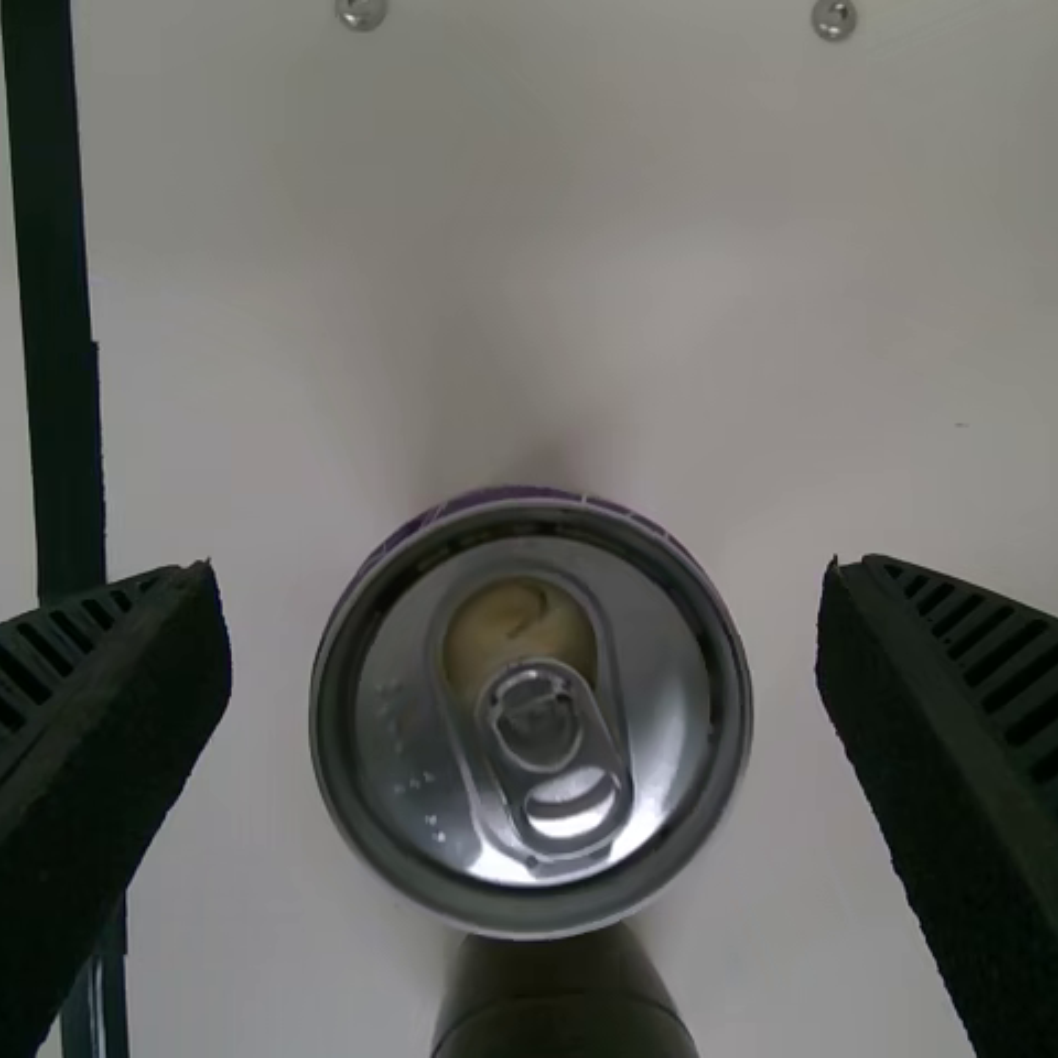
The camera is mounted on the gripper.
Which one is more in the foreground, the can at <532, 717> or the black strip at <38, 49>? the can
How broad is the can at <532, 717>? 5.5 cm
